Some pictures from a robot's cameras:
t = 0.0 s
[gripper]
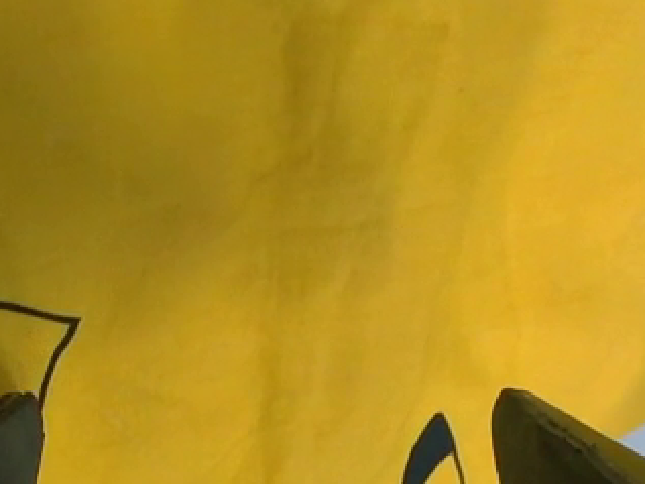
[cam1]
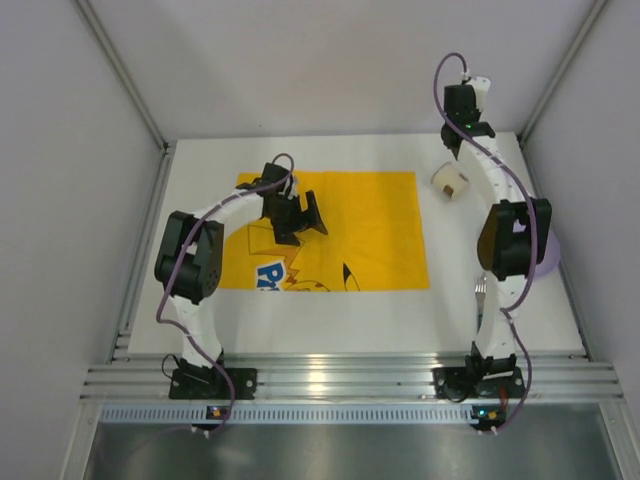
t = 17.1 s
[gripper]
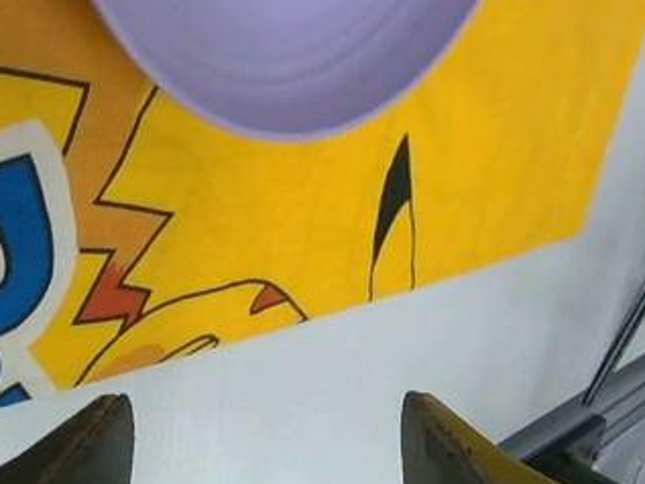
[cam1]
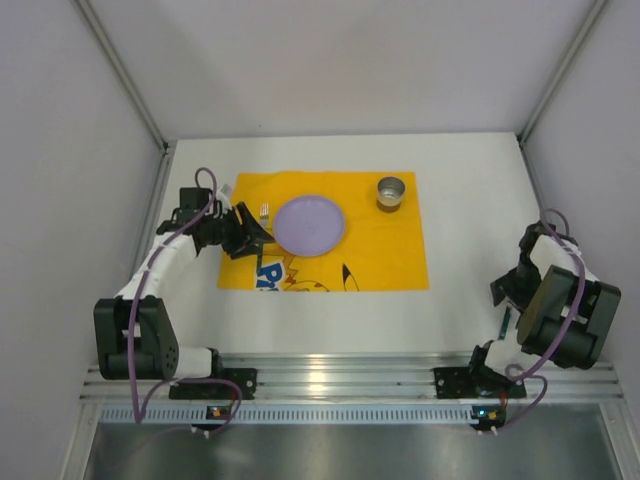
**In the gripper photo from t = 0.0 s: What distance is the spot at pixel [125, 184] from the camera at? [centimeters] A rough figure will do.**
14cm

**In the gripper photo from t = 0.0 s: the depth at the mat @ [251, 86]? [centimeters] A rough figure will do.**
15cm

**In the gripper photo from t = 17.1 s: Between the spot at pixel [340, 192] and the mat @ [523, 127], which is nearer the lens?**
The spot at pixel [340, 192]

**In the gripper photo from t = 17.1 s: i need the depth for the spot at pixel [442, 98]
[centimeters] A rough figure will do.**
35cm

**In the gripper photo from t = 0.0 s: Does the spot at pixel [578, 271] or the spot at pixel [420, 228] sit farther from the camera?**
The spot at pixel [578, 271]

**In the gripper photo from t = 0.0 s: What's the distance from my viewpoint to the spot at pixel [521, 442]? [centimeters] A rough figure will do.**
13cm

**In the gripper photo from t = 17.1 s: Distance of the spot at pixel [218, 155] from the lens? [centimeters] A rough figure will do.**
27cm

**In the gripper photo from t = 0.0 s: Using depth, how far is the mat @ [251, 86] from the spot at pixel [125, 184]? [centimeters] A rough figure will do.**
3cm

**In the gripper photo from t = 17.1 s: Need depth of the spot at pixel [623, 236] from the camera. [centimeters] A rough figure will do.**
60cm

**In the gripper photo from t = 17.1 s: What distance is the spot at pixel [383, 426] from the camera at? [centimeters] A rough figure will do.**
43cm

